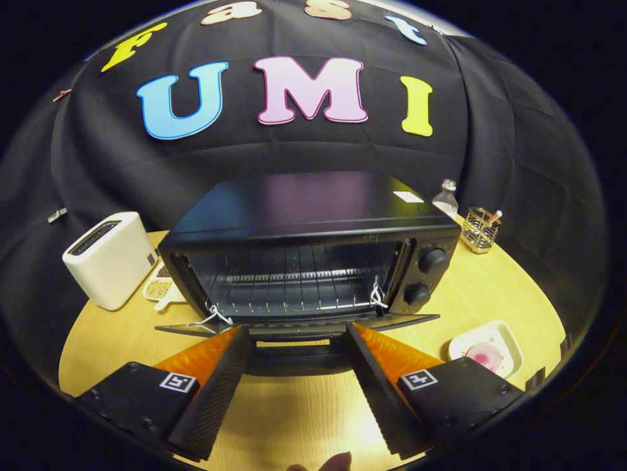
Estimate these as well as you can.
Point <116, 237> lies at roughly 272 mm from the camera.
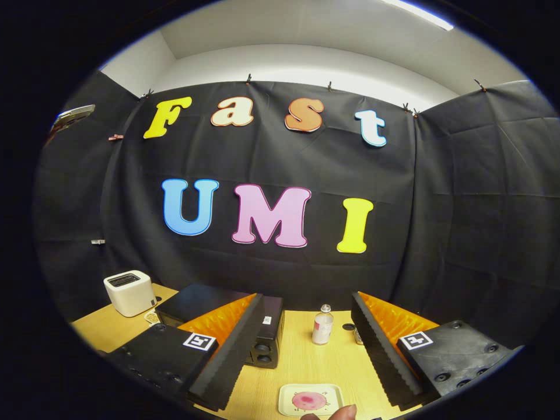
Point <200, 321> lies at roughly 91 mm from the camera.
